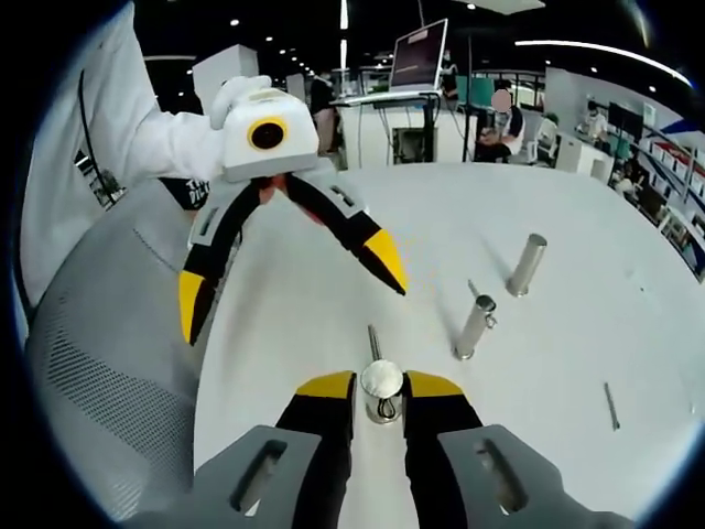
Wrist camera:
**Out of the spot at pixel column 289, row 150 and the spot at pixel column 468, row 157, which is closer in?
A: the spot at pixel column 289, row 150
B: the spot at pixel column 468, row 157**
A

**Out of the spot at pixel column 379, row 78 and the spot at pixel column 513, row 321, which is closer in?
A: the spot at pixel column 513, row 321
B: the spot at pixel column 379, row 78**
A

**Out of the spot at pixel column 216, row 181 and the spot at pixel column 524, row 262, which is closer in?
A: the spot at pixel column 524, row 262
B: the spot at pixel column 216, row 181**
B

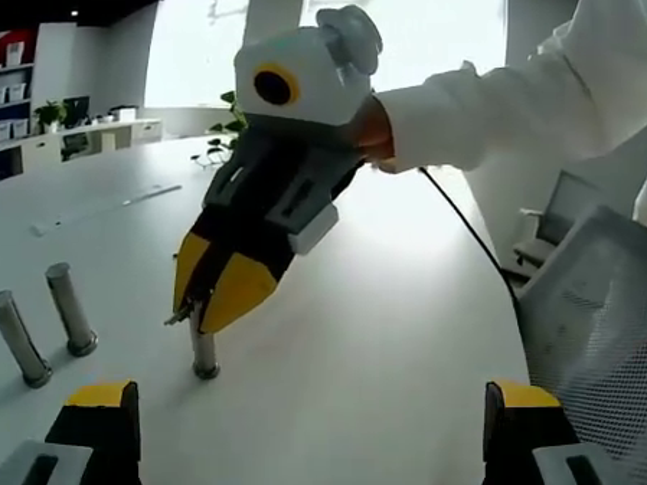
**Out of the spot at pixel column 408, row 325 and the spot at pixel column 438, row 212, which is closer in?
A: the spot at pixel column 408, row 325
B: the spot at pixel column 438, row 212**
A

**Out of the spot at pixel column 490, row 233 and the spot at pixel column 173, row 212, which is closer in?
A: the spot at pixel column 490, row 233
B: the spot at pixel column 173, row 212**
B

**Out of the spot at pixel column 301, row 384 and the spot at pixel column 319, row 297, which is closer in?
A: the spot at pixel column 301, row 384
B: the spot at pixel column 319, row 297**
A

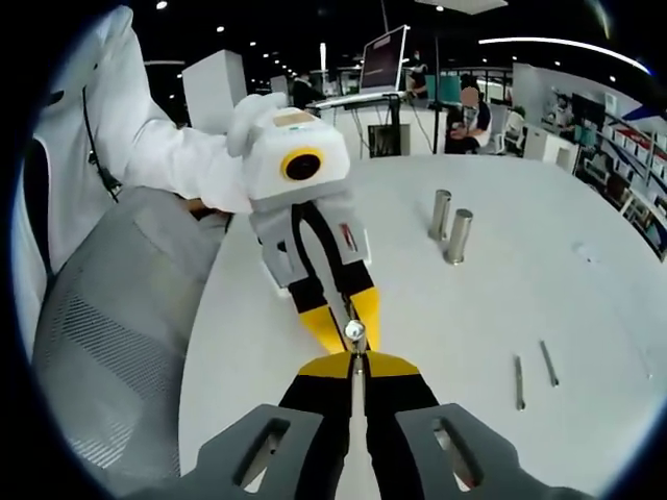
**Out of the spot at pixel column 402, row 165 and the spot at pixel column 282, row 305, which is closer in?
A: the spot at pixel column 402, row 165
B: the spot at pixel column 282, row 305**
B

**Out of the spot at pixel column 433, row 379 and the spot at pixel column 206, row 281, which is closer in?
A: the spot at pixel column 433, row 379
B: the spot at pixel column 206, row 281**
A

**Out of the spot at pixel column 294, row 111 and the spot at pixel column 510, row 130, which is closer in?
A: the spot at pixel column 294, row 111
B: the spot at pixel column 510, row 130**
A

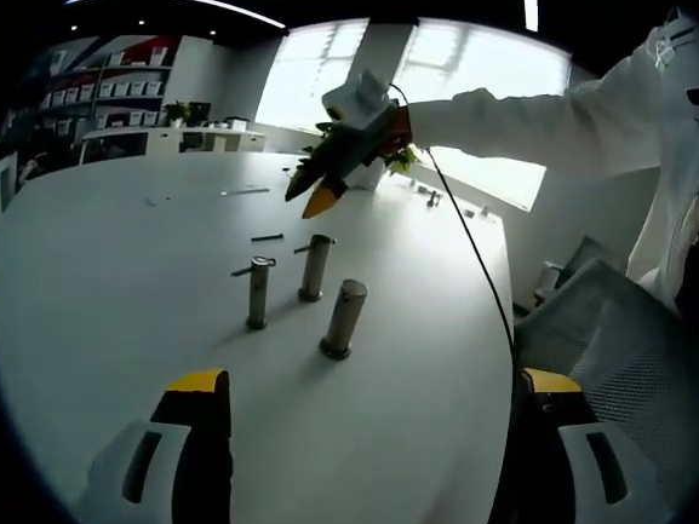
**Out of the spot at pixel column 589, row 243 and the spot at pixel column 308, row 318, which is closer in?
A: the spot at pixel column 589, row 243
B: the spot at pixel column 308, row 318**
B

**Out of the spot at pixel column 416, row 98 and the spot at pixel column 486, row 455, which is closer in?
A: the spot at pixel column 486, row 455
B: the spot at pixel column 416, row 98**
A

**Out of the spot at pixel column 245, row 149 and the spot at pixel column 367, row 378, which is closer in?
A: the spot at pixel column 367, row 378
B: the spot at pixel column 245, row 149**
A

